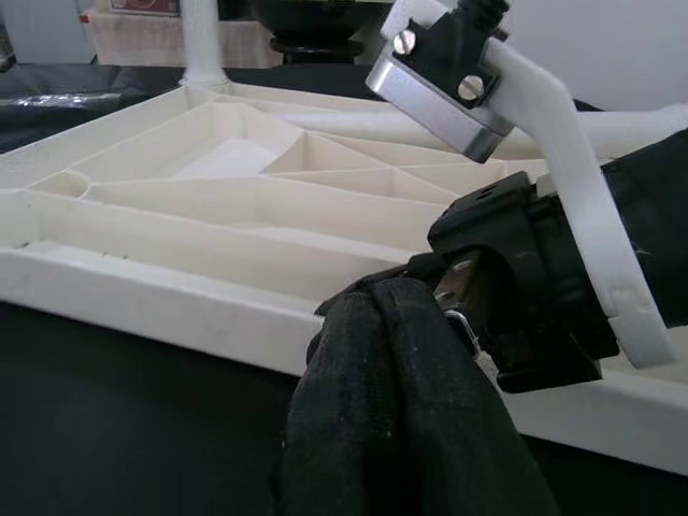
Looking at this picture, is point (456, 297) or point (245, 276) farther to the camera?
point (245, 276)

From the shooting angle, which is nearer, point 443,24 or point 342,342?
point 342,342

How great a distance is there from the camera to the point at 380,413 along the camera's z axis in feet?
0.199

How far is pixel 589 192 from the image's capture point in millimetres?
106

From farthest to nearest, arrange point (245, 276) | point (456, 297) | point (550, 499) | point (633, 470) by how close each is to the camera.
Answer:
point (245, 276)
point (633, 470)
point (456, 297)
point (550, 499)

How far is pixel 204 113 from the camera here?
0.395 meters

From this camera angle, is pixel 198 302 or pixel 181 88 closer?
pixel 198 302

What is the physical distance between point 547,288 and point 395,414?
0.073 meters

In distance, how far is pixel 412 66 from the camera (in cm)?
11.2

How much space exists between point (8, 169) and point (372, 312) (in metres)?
0.281

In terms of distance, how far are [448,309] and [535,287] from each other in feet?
0.112

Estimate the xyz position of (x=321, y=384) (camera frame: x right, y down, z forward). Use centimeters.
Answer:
(-0.4, 1.9, 6.5)

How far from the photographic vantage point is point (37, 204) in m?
0.241

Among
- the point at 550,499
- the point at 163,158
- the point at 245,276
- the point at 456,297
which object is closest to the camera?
the point at 550,499

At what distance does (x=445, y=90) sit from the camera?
0.112 m

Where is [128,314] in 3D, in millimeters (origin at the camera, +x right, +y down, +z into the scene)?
(-101, 26, 201)

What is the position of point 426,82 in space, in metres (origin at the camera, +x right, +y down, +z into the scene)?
(0.021, -0.045, 0.112)

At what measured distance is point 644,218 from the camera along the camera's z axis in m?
0.106

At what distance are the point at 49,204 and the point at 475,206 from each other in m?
0.229

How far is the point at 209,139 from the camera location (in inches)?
15.64

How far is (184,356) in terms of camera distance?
0.694ft

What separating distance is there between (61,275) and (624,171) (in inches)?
8.87

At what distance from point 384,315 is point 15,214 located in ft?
0.820
